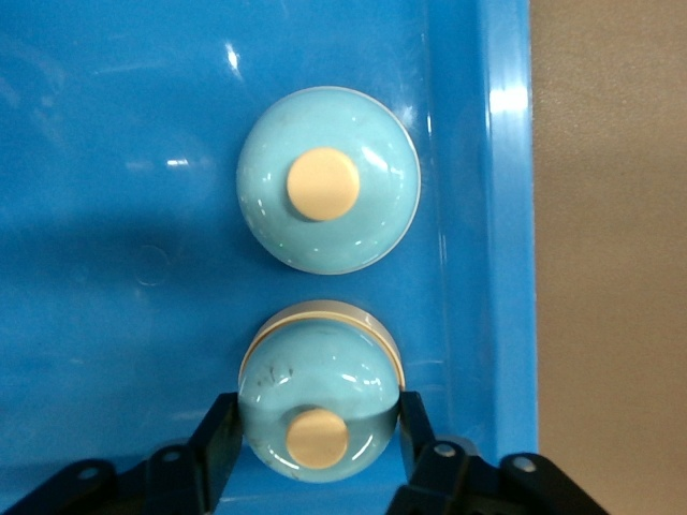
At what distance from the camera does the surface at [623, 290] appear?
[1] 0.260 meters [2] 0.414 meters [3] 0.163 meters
3
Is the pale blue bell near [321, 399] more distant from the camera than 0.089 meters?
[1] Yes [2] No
1
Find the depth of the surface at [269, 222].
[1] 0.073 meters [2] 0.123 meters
2
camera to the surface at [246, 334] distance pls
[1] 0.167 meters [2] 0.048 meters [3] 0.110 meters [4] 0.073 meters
1
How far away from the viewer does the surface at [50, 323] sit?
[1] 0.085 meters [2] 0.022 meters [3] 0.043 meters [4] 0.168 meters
4
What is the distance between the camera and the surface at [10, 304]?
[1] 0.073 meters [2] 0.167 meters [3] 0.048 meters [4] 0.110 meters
2
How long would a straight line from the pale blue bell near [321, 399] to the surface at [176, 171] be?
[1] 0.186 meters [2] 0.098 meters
2
